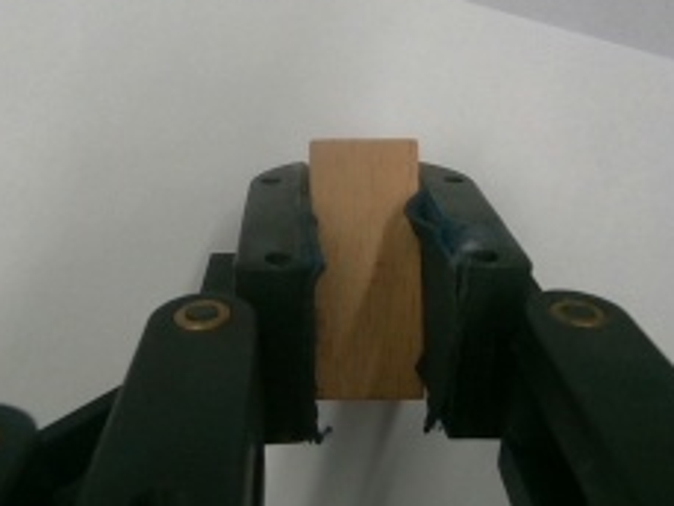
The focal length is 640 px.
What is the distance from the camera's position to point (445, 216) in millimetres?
89

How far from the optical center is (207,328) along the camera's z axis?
74 millimetres

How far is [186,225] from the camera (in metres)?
0.11

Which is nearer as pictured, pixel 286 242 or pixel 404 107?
pixel 286 242

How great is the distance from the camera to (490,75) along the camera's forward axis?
113mm

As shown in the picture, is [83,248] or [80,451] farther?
[83,248]

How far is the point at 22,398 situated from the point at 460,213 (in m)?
0.08

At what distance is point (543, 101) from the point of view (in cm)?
11.3

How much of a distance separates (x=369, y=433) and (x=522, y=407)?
0.03 metres

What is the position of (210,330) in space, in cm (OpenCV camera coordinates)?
(-1.5, 0.9, 7.4)

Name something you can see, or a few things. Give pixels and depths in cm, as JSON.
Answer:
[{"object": "white paper sheet", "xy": [587, 157], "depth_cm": 11.2}]

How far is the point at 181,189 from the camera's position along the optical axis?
4.29 inches

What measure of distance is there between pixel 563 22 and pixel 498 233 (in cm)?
5.2

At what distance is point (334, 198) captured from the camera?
0.319ft

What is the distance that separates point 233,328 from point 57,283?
0.156ft

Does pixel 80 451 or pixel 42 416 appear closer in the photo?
pixel 80 451

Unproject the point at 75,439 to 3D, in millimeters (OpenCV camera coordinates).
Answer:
(-29, 21, 70)

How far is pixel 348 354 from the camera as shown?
0.10 m
